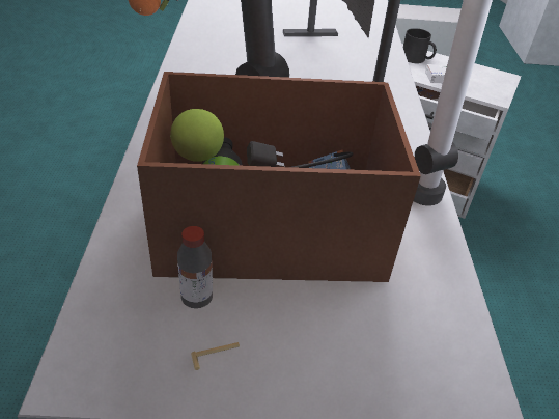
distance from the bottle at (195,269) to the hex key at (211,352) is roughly 118 millimeters
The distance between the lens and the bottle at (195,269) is 755 millimeters.
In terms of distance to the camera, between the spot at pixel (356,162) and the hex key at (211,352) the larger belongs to the spot at pixel (356,162).
